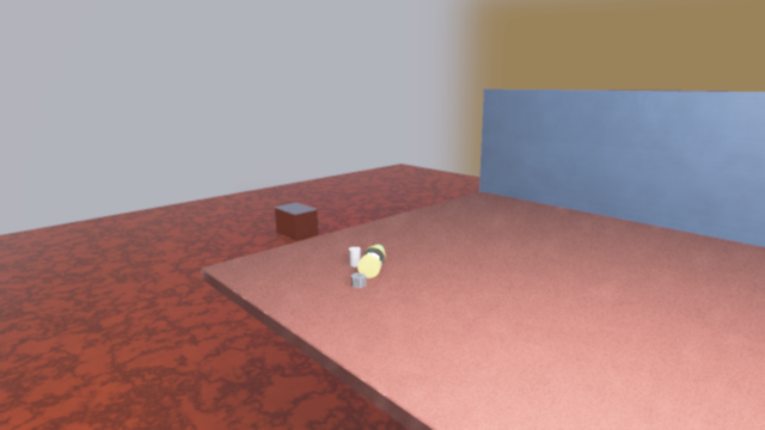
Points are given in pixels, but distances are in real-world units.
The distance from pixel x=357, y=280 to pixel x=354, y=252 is 11 cm.
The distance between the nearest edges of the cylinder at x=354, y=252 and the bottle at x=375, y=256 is 1 cm.
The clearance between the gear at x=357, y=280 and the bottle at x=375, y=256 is 2 cm.
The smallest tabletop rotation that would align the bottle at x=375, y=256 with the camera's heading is 11 degrees.
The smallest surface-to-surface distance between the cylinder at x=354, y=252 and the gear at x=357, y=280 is 8 cm.
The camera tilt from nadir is 74 degrees.
